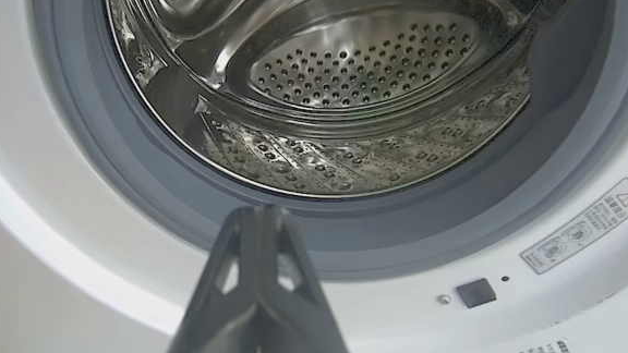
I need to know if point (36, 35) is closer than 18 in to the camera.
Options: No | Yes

Yes

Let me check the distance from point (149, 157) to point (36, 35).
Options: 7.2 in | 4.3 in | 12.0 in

4.3 in

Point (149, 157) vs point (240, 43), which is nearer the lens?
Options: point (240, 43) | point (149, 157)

point (149, 157)

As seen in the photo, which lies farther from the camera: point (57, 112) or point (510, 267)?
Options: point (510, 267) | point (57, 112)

point (510, 267)

